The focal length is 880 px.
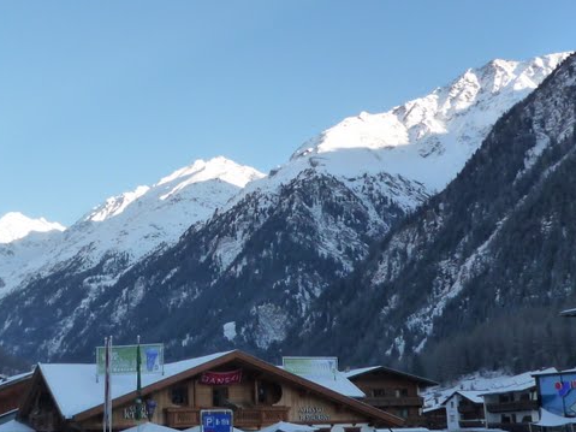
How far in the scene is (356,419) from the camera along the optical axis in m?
58.8

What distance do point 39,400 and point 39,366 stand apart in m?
2.52

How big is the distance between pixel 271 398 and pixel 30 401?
16.1m

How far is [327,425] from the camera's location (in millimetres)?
57244

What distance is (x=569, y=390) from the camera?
1035 inches

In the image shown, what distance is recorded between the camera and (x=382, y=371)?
80649mm

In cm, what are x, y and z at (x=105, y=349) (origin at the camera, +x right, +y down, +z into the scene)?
(-1003, 732, 4760)

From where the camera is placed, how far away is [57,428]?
52189 millimetres

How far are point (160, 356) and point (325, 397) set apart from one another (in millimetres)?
11966

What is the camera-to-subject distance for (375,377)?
8048 centimetres

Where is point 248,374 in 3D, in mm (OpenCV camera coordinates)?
(-2594, 10111, 56109)

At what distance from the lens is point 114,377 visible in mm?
54660

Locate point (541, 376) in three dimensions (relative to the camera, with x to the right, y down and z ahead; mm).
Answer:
(17258, 10982, 62243)

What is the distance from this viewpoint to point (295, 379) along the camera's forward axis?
56.5 metres

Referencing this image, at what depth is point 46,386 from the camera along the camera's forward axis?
53879 mm

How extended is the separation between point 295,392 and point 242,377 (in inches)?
155
